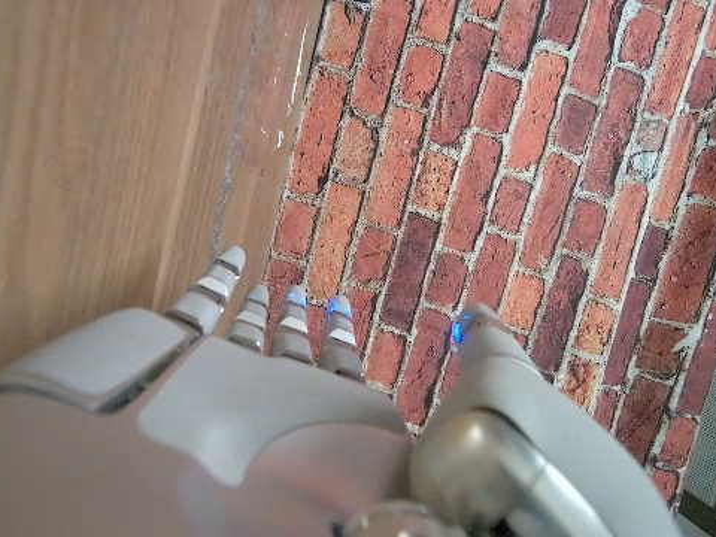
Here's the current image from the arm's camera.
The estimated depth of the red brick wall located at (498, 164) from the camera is 0.589 m.
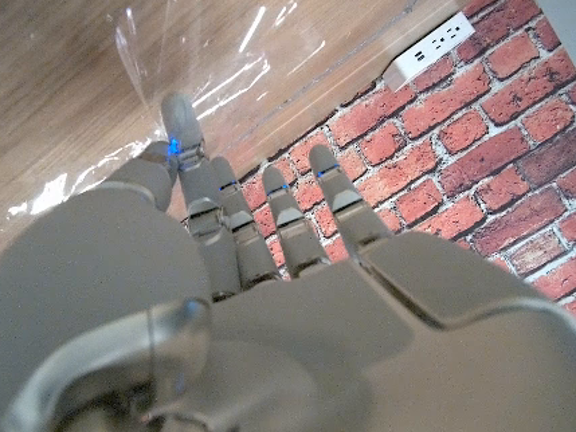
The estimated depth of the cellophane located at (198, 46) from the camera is 0.188 m.
